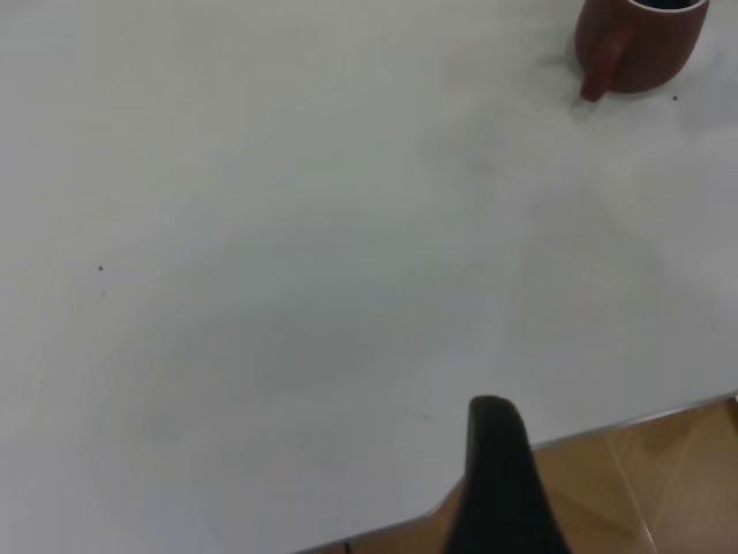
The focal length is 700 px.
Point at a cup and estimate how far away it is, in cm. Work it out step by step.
Pixel: (640, 52)
Opposite edges: (575, 50), (692, 50)
Size in pixels = 692 − 575 = 117 px
True size ≈ 9.0 cm
Depth = focal length × true size ÷ size in pixels = 700 × 9.0 ÷ 117 = 53.8 cm
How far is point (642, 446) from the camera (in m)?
1.529
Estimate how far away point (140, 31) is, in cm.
64.3
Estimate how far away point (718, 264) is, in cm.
53.0
